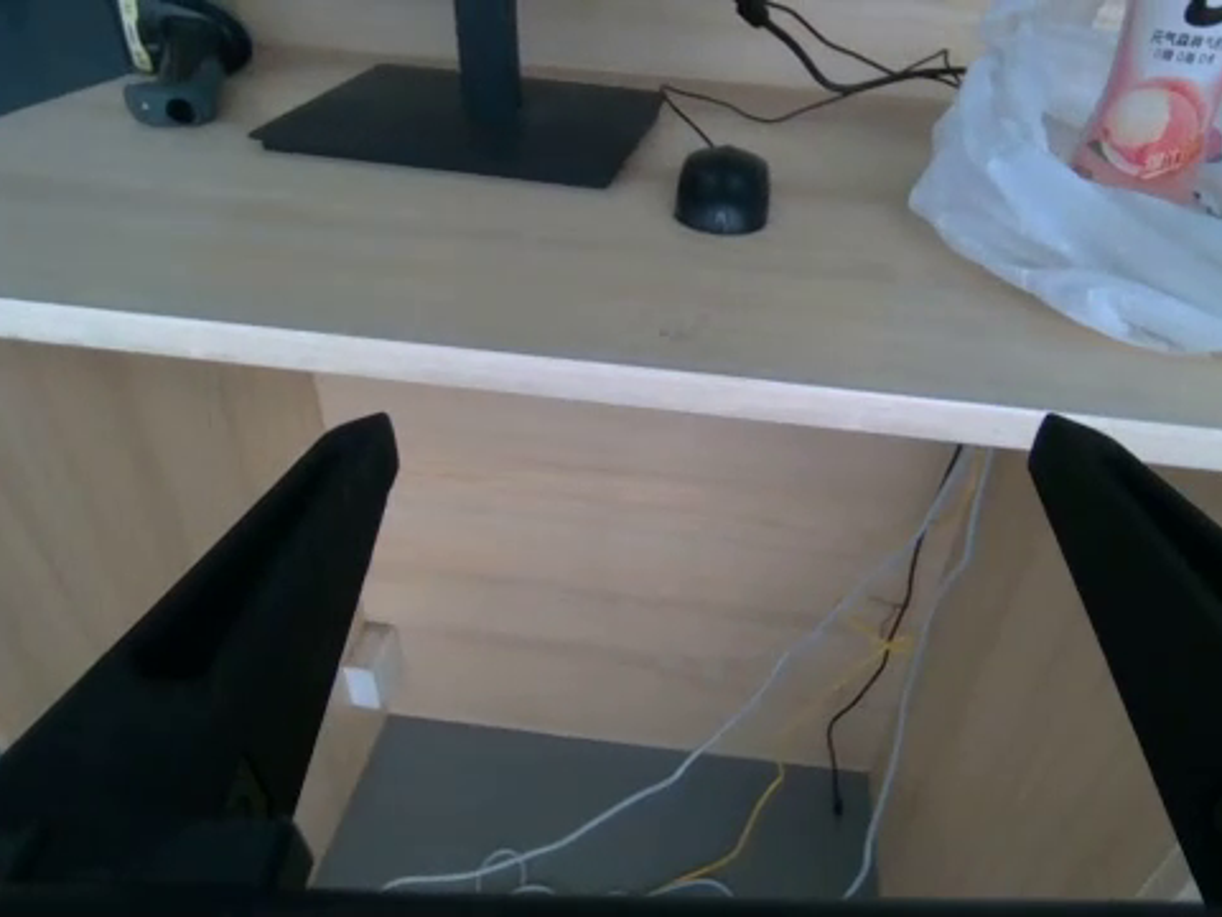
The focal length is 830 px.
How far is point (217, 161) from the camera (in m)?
0.472
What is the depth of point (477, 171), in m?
0.475
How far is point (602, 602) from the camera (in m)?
1.056
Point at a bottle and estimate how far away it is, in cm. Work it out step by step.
Pixel: (1182, 47)
Edge pixels: (1114, 66), (1217, 103)
Size in the image = sqrt((1217 - 1114)^2 + (103 - 66)^2) = 109 px
Physical size ≈ 5.4 cm
Depth = focal length * physical size / size in the image = 830 * 5.4 / 109 = 41.1 cm
